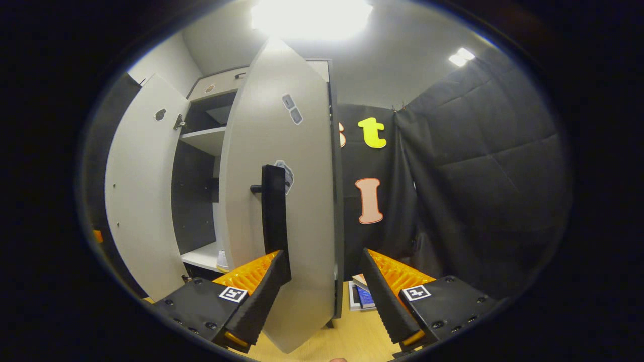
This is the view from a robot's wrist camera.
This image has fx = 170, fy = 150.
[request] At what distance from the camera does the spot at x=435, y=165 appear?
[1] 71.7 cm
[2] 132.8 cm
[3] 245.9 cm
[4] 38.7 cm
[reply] [1]
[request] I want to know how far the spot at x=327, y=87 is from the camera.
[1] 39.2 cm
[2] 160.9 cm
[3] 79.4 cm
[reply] [1]
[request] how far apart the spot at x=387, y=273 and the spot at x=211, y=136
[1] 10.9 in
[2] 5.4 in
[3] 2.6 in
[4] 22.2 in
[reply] [4]
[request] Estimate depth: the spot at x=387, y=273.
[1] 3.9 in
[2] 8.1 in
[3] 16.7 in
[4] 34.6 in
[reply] [1]
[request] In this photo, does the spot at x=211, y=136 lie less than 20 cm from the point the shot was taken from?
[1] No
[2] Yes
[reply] [1]
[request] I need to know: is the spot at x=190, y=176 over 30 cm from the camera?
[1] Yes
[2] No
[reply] [1]
